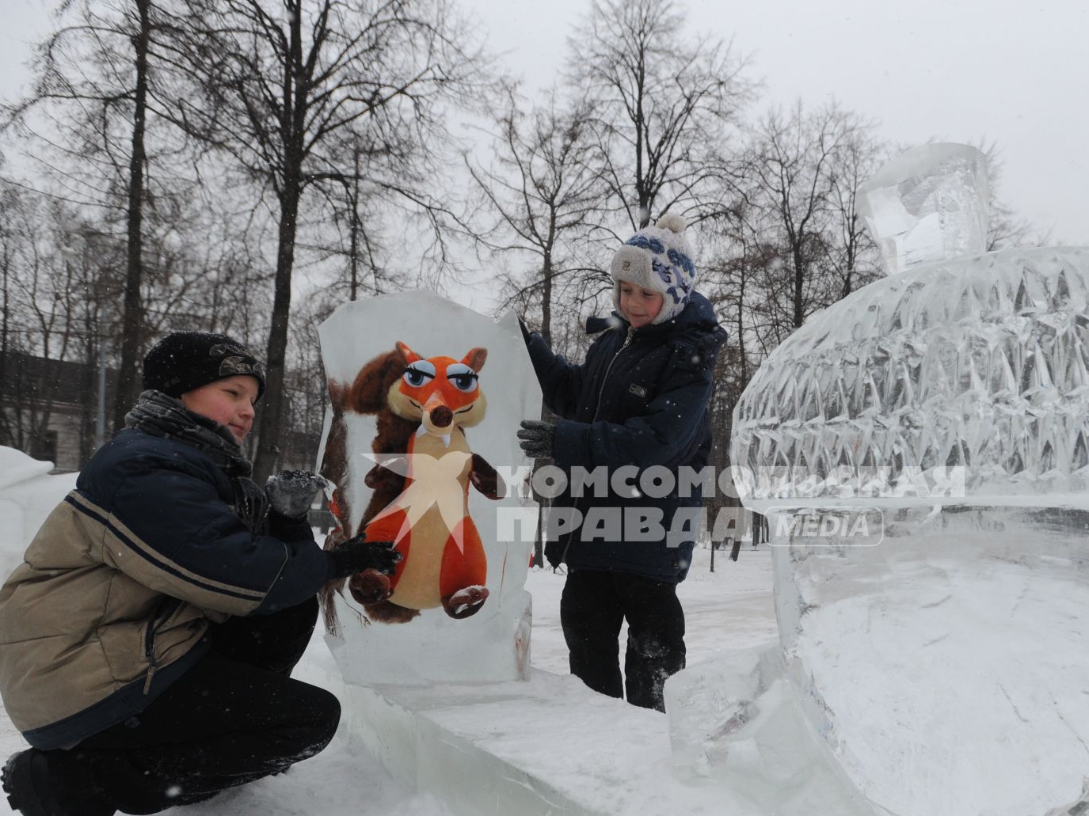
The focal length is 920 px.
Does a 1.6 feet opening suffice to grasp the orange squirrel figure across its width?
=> yep
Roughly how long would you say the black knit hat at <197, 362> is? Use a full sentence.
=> Based on the photo, the length of the black knit hat at <197, 362> is estimated at 0.7 feet.
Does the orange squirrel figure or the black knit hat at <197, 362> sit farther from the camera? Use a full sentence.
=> When the orange squirrel figure and the black knit hat at <197, 362> are compared by camera distance, the farther is the orange squirrel figure.
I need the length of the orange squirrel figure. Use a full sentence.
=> In the real world, the longest dimension of the orange squirrel figure is about 1.8 feet.
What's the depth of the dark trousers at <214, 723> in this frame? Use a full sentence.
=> The camera sees the dark trousers at <214, 723> at a depth of 5.2 feet.
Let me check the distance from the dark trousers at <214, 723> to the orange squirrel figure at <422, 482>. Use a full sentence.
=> Between the dark trousers at <214, 723> and the orange squirrel figure at <422, 482>, the distance is 2.1 feet.
